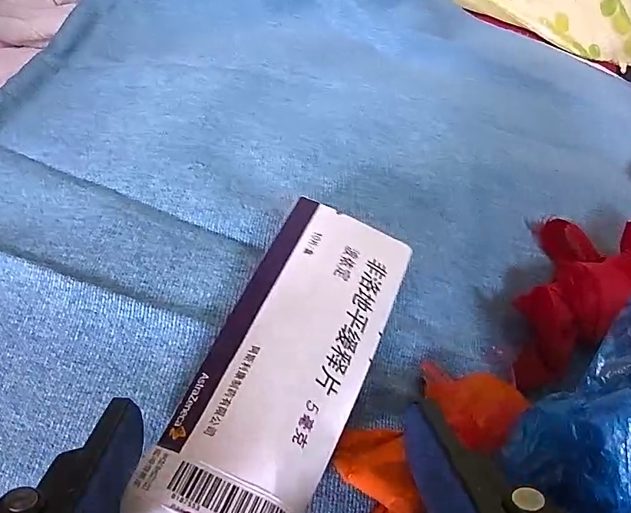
How far into the scene is the red bag located at (x=594, y=280), counting from the camera in cm? Digits only. -> 17.2
How far into the scene is the blue blanket located at (x=241, y=65), counting from the camera in cm? Digits only. -> 27.5
How far into the scene is the blue plastic bag located at (x=602, y=441), counting from the camera in cm? Digits only. -> 9.1
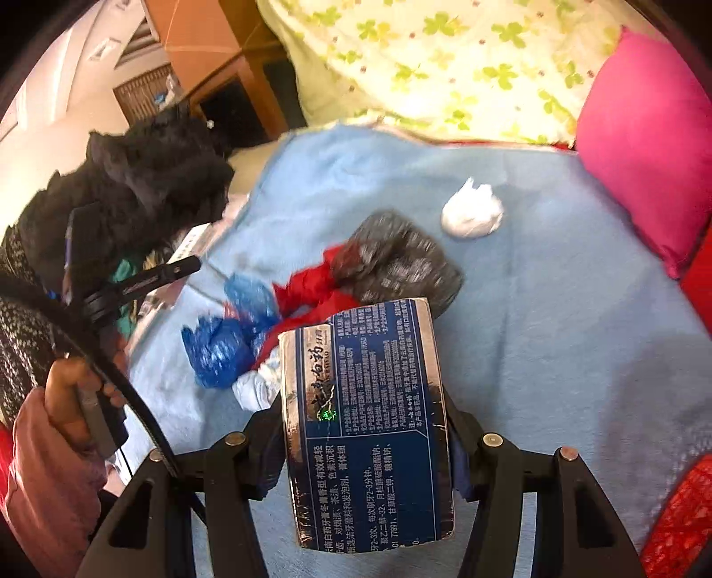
How far into the scene is the blue bag located at (x=223, y=343), counting from the camera in cm? Digits only. -> 21.7
How far into the scene is the dark grey bag located at (x=396, y=262), counting from the camera in cm? Digits only. -> 19.1
How far into the scene is pixel (x=409, y=443), counting from the camera in cm? Digits only. -> 7.9
